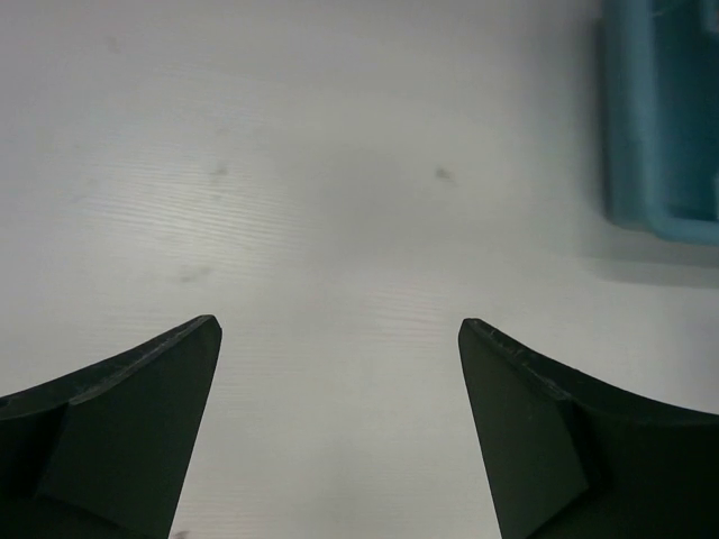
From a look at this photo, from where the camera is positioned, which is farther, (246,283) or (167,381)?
(246,283)

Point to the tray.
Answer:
(663, 111)

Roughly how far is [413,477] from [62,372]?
0.904 ft

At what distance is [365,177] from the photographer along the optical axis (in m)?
0.38

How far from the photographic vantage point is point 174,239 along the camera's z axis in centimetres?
33.3

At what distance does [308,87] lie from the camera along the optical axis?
0.37 metres

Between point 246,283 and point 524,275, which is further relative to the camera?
point 524,275

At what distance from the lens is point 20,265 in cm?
30.7

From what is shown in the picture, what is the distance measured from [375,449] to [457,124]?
0.29 m

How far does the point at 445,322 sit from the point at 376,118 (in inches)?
7.41

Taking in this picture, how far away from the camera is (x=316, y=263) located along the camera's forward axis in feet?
1.17

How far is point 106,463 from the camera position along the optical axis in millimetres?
84

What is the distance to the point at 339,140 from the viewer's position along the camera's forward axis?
0.37 m

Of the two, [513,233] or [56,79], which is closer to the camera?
[56,79]

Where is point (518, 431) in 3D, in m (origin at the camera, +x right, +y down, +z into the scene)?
(0.037, 0.035, 0.098)

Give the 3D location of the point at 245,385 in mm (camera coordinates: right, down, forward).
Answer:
(-83, 83, 333)

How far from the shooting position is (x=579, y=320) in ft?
1.34

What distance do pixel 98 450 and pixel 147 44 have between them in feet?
1.19
